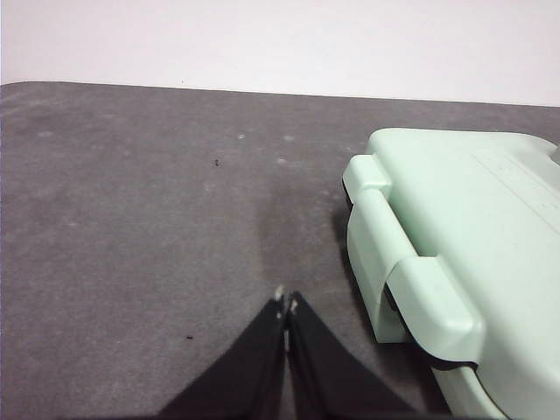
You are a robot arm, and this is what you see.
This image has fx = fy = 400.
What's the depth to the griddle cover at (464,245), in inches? Around 8.2 inches.
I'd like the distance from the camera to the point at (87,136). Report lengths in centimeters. Approximately 47.9 centimeters.
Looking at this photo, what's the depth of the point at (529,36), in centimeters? Roughly 67.9 centimeters from the viewpoint.
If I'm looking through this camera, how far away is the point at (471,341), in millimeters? 176 millimeters.
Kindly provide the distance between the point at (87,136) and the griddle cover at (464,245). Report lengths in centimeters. I get 44.1 centimeters.
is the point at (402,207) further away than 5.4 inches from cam yep
